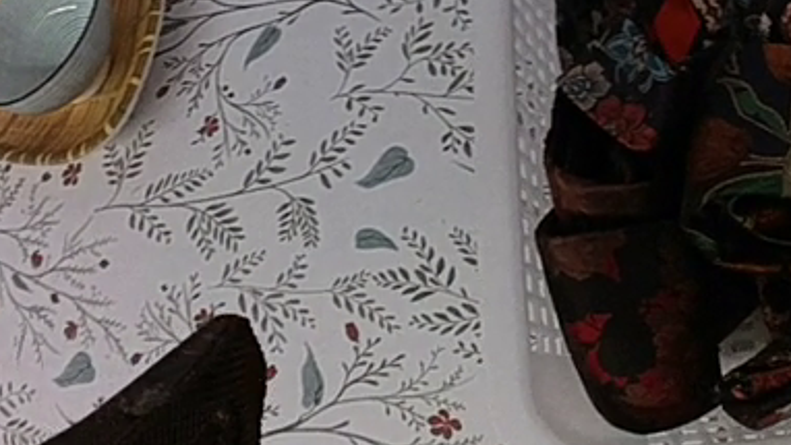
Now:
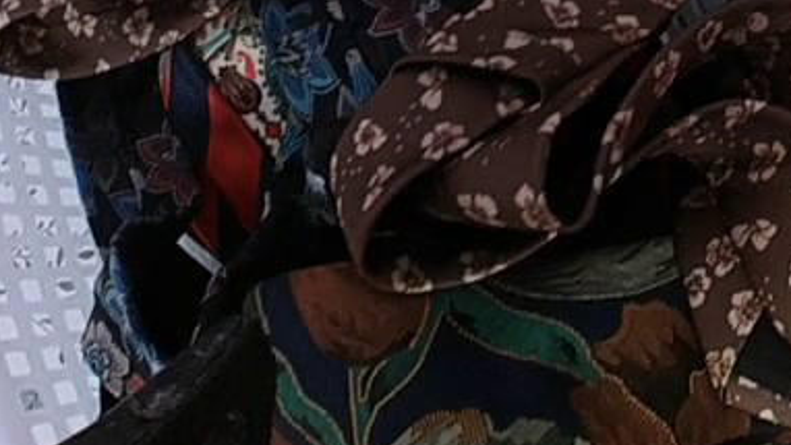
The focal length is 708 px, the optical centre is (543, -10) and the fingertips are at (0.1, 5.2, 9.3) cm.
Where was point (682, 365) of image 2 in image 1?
out of view
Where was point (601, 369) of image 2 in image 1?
out of view
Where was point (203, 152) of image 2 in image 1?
[653, 13]
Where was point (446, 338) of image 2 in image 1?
out of view
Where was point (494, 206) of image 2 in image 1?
out of view
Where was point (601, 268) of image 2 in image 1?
out of view
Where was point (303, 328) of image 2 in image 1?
[767, 69]
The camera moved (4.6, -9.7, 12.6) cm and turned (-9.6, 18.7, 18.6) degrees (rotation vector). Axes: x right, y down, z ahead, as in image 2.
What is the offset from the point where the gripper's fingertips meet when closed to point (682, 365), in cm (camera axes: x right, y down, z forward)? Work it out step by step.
In image 1: out of view, so can't triangulate
Estimated depth ≈ 14.4 cm
Right of the camera ≈ 3.2 cm
Down from the camera ≈ 8.6 cm
Offset = (right, down, depth) - fingertips = (3.2, 8.6, 14.4) - (0.1, 5.2, 9.3) = (3.1, 3.4, 5.1) cm
Between the fingers? no
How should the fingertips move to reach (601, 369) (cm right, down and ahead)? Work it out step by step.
In image 1: out of view, so can't triangulate
Estimated depth ≈ 13.9 cm
Right of the camera ≈ 1.3 cm
Down from the camera ≈ 8.3 cm
Offset = (right, down, depth) - fingertips = (1.3, 8.3, 13.9) - (0.1, 5.2, 9.3) = (1.2, 3.1, 4.6) cm
Between the fingers? no
